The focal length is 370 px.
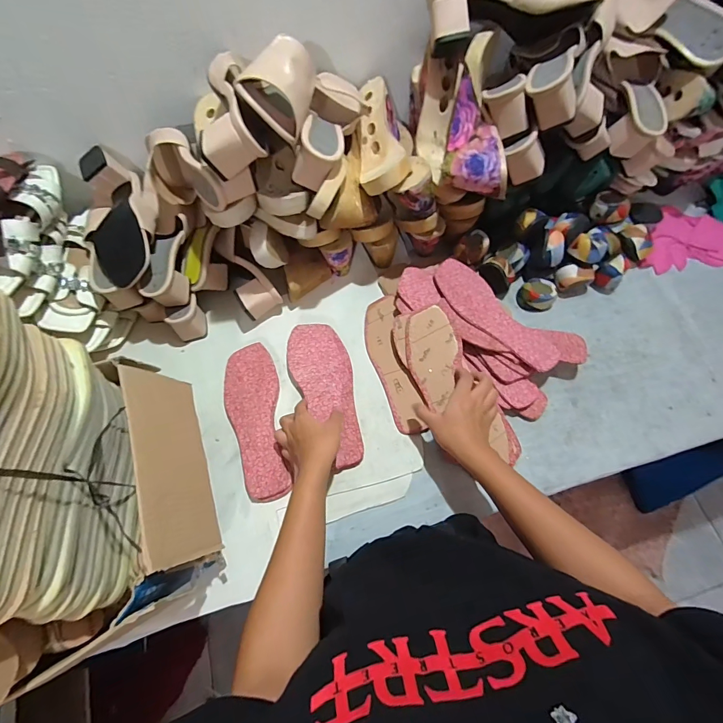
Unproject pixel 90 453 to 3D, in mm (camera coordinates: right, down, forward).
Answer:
(-260, 88, 359)

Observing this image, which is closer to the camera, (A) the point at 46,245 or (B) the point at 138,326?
(A) the point at 46,245

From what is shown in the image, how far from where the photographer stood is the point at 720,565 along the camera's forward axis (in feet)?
3.708

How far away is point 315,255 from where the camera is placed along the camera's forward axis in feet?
2.243

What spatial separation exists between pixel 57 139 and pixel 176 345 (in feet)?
1.170

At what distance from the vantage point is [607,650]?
179mm

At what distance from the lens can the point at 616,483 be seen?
4.032 feet

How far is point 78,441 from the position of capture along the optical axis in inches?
13.71

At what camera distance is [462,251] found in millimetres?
662

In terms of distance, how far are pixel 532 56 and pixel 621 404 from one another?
1.767 feet

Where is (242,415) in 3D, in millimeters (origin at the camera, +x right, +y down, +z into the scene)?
(-186, 84, 586)

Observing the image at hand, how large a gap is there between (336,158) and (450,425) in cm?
37.9

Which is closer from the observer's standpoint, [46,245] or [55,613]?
[55,613]

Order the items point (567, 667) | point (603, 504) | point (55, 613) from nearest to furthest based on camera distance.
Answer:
point (567, 667) < point (55, 613) < point (603, 504)

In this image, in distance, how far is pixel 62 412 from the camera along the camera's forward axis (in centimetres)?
32.7

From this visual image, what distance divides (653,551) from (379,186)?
136.2 centimetres

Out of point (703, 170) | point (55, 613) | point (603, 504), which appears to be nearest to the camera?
point (55, 613)

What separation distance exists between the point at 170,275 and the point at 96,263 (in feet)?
0.377

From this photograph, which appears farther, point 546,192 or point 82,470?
point 546,192

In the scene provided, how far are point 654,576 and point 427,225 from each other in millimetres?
1269

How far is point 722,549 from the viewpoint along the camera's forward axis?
1.149 m

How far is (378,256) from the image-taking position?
2.164 ft

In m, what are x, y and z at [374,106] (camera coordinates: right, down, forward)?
(0.020, -0.402, 0.590)
